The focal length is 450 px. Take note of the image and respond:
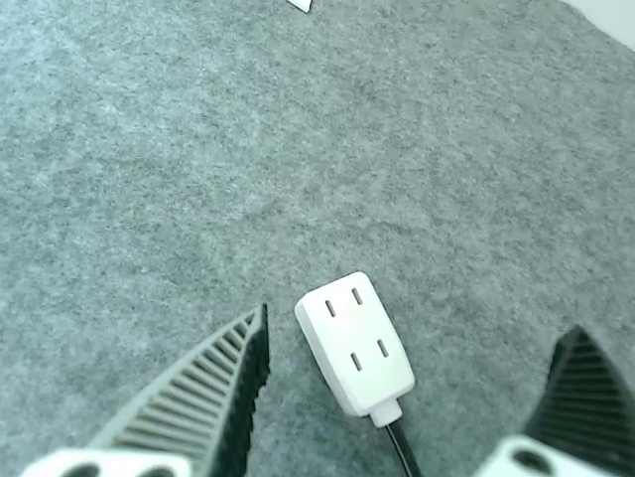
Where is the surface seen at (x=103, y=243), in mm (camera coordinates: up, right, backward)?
(-3, -66, -147)

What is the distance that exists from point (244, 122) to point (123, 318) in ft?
0.270

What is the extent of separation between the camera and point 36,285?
0.461ft

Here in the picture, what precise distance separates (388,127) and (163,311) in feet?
0.374

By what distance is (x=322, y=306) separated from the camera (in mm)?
139

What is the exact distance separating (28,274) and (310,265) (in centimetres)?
9.0

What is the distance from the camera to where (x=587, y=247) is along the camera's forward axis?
7.30 inches

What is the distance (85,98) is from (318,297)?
0.353 ft

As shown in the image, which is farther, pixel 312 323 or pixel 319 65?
pixel 319 65

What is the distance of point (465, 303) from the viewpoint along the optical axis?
0.169m

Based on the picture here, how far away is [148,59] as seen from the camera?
170mm

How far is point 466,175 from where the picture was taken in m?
0.185

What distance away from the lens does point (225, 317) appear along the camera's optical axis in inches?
5.92

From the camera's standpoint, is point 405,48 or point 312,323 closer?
point 312,323

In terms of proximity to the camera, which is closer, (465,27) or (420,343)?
(420,343)

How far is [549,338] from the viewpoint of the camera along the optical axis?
17.4 cm

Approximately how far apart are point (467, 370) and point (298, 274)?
0.071 m

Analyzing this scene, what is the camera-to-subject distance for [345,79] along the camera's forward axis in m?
0.194

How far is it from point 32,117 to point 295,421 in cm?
13.4

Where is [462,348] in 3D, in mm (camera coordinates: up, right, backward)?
(-41, 56, -165)

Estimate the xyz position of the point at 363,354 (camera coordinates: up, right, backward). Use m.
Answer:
(-0.037, 0.017, -0.139)
